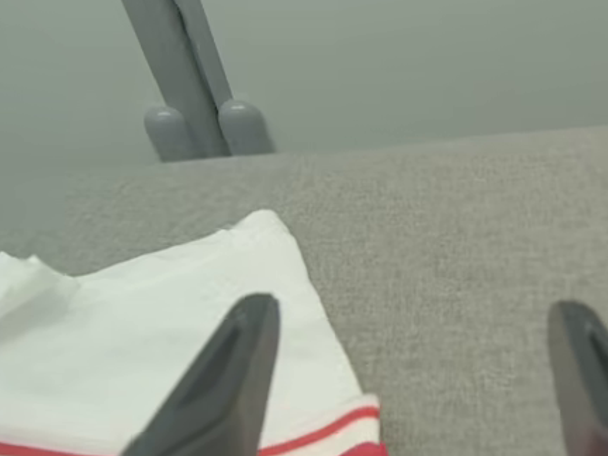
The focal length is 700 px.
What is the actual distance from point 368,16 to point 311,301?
39.2 centimetres

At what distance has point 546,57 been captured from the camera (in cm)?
55.0

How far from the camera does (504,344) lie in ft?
0.636

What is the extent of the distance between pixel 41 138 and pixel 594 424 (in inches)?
27.31

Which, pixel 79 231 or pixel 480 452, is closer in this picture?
pixel 480 452

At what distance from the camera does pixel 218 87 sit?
25.05 inches

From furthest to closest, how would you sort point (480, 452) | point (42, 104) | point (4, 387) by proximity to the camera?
1. point (42, 104)
2. point (4, 387)
3. point (480, 452)

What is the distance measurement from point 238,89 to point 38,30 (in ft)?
0.554

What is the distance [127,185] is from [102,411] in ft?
0.521

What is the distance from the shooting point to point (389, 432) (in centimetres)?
17.8

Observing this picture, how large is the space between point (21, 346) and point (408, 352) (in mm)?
117

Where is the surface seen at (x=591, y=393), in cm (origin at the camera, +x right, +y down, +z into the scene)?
(3.6, 2.1, 8.1)

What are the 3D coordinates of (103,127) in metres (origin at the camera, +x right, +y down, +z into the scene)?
(-0.182, -0.093, 0.684)

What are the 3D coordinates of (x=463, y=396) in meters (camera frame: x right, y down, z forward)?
(0.043, 0.046, 0.182)

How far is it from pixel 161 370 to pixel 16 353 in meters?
0.044

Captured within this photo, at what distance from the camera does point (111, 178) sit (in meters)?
0.347

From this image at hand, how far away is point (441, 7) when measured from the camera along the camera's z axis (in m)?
0.544

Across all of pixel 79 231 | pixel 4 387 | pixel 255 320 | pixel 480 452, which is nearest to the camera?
pixel 255 320

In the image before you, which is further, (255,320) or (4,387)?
(4,387)

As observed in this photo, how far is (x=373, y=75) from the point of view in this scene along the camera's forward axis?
59.5 centimetres

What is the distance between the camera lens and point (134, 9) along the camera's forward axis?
602mm

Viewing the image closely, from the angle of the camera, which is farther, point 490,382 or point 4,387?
point 4,387

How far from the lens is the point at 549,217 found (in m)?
0.240
